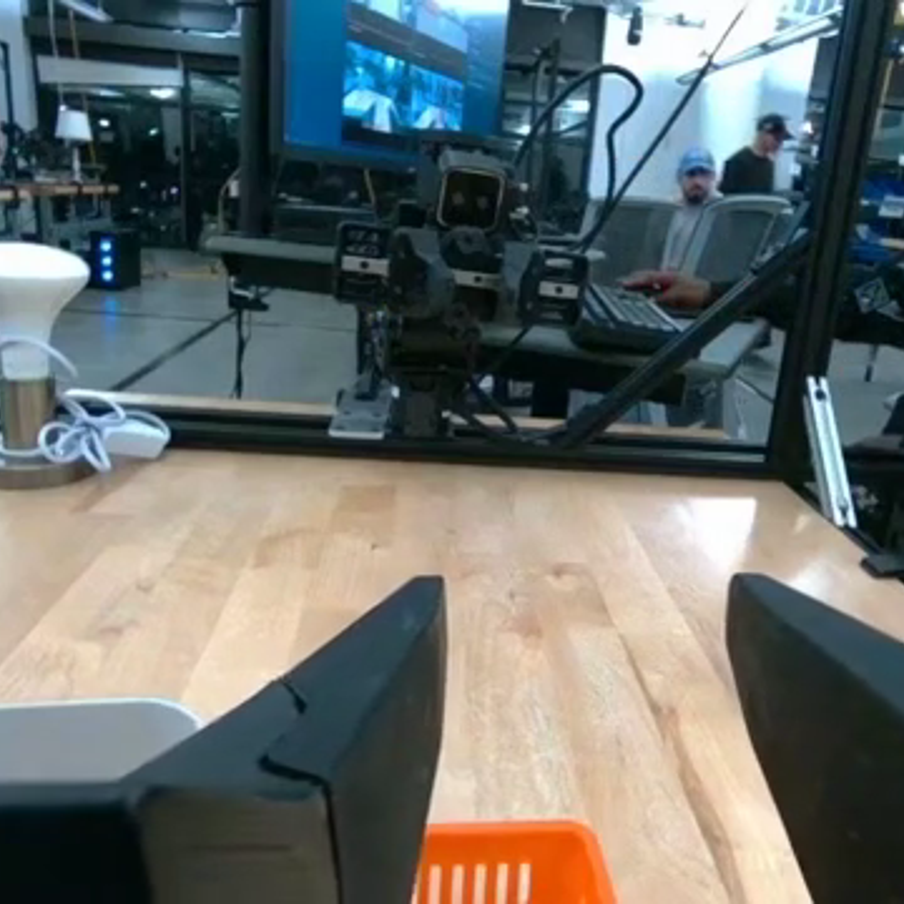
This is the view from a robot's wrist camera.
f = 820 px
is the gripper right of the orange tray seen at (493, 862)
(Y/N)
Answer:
Y.
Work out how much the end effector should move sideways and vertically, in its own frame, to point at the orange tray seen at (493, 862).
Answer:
0.016m to the left / 0.164m down.
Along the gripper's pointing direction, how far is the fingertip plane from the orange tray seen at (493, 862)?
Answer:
About 0.113m.
